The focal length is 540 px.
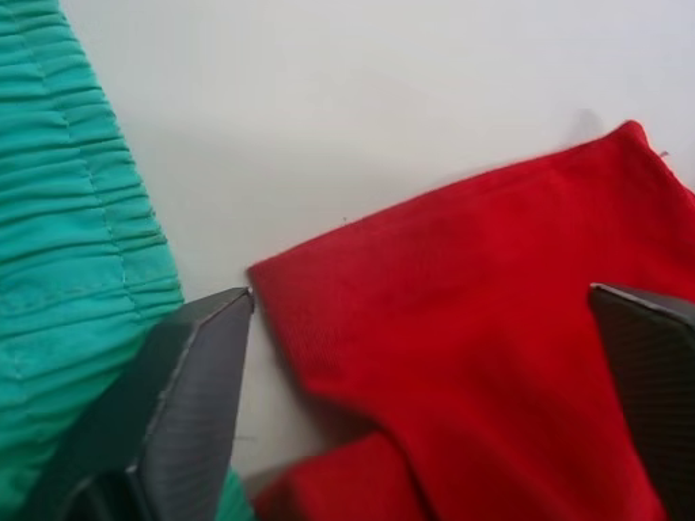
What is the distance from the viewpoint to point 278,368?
103 mm

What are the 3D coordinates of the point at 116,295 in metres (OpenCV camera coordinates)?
(-0.038, 0.006, 0.088)

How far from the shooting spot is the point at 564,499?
96mm

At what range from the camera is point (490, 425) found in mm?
103

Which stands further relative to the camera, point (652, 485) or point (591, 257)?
point (591, 257)

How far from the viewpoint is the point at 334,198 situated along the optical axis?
0.120 m

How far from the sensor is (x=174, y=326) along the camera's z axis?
0.074 metres

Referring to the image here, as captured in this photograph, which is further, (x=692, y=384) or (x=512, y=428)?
(x=512, y=428)

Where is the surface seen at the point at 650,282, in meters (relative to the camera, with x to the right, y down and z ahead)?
(0.080, 0.006, 0.138)

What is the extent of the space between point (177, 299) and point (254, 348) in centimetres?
2.0

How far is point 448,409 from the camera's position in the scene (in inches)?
4.05

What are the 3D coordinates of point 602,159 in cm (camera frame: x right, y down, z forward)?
(6.9, -2.8, 14.3)

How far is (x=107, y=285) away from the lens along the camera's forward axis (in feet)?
0.290

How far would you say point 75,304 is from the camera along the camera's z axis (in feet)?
0.284

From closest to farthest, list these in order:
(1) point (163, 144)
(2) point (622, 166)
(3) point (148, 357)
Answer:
(3) point (148, 357) → (1) point (163, 144) → (2) point (622, 166)

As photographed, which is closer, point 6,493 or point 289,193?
point 6,493

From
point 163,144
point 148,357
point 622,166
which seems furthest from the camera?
point 622,166

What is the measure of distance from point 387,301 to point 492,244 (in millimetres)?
31

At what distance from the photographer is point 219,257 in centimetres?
10.7

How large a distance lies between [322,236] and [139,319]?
0.143 ft

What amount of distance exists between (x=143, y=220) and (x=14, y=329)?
0.026 metres

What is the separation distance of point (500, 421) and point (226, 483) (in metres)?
0.052
